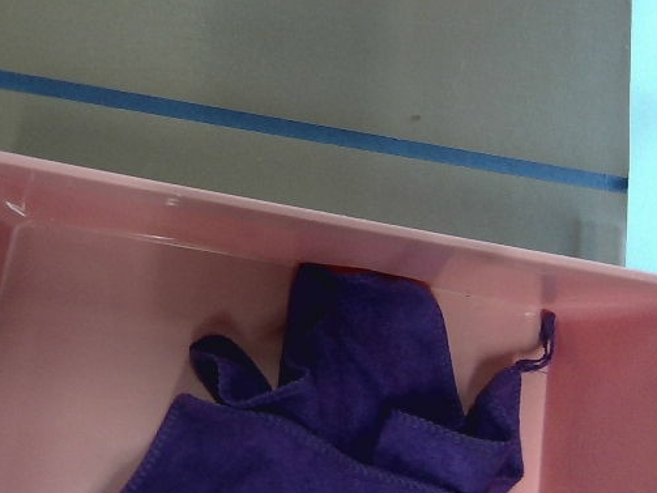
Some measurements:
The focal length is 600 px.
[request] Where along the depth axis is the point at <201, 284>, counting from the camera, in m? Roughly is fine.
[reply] approximately 0.32 metres
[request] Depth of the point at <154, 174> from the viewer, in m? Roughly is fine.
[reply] approximately 0.33 metres
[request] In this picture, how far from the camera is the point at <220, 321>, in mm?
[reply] approximately 321 millimetres
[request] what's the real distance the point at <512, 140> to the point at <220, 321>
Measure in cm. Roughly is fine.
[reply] approximately 21 centimetres
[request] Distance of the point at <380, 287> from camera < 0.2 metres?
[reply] no
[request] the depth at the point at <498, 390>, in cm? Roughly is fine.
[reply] approximately 34 centimetres
